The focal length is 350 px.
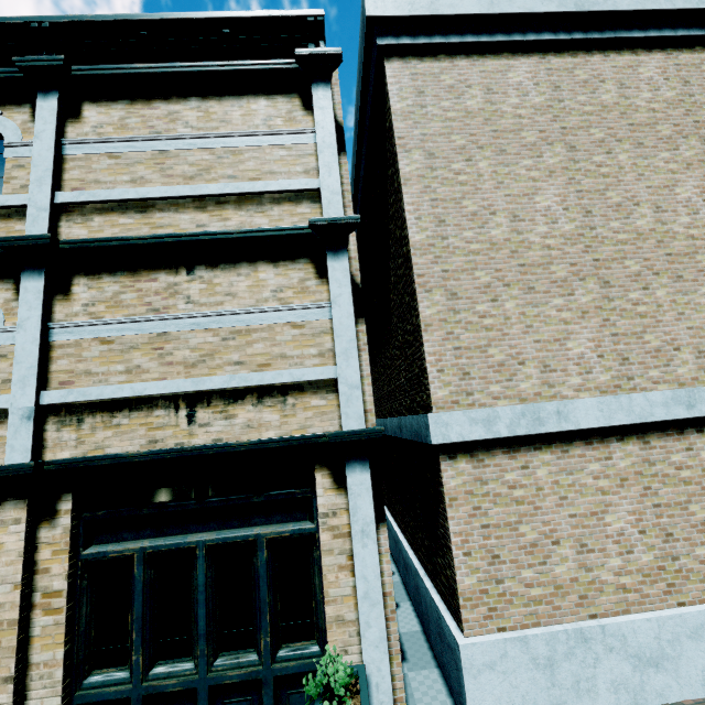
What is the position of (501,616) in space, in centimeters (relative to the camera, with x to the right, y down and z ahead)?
(181, 319, 427)

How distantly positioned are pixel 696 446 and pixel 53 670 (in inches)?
329

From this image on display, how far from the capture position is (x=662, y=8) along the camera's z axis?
5.97 metres

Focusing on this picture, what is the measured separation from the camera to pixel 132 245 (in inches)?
187

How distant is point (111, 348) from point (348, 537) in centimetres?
390

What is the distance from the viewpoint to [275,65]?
5426 millimetres

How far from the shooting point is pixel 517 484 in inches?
180

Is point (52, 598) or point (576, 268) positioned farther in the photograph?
point (576, 268)

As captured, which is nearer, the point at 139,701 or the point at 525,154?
the point at 139,701

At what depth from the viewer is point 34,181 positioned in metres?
4.89

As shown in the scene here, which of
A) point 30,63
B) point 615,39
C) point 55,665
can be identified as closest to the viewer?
point 55,665

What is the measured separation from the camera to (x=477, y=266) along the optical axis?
16.9ft

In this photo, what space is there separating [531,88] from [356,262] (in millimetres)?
4210

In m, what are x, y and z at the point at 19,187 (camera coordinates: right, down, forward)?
(-4.75, -2.35, 5.02)

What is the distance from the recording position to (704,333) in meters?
5.12

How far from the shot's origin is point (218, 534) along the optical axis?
4.40 m

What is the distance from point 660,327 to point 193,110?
7676 millimetres

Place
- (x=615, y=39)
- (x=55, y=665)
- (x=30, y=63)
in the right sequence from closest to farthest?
(x=55, y=665)
(x=30, y=63)
(x=615, y=39)

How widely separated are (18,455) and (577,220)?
8.17m

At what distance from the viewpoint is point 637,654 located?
4156 mm

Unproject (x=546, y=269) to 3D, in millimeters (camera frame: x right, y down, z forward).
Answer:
(2870, -1228, 5203)

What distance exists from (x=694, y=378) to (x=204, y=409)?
676cm

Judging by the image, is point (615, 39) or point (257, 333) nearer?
point (257, 333)
